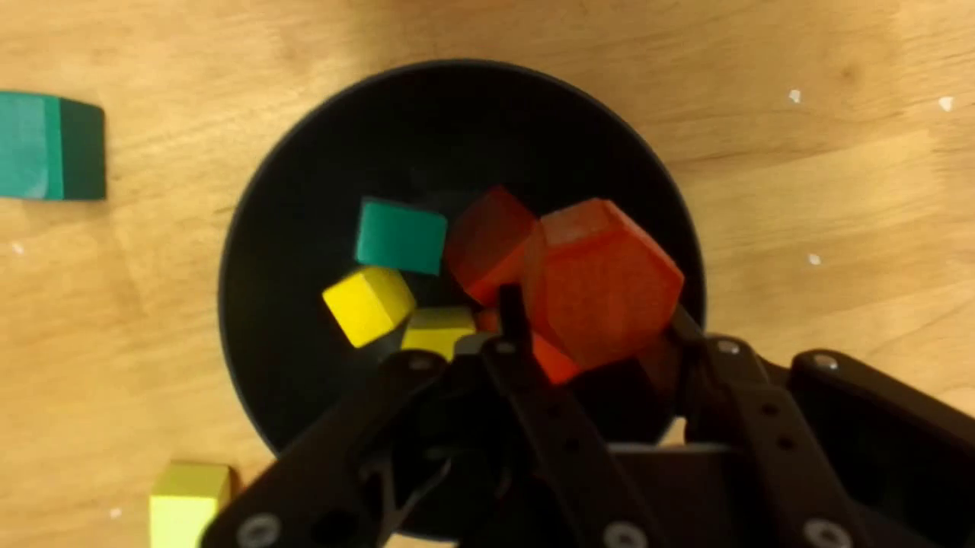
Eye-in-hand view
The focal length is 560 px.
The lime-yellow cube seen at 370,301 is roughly 3 centimeters across.
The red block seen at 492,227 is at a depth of 23 centimeters.
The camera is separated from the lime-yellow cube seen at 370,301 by 24 centimeters.
